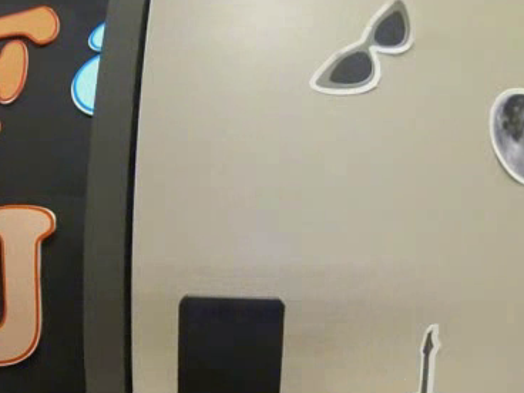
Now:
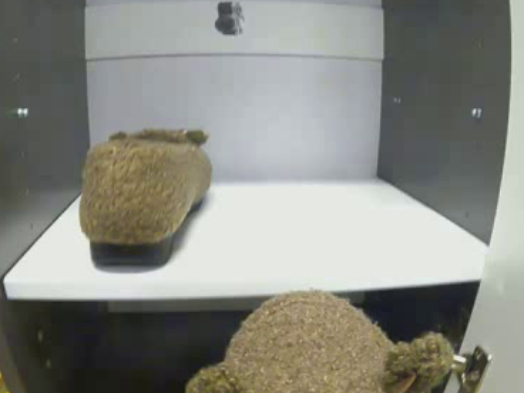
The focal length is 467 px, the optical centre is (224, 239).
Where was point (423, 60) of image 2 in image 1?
out of view
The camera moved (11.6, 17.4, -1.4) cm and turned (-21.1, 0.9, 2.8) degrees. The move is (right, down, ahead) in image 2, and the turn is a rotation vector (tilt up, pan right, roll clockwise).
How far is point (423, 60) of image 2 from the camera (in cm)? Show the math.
Same point in image 1: out of view, so can't triangulate
Estimated depth ≈ 40.1 cm
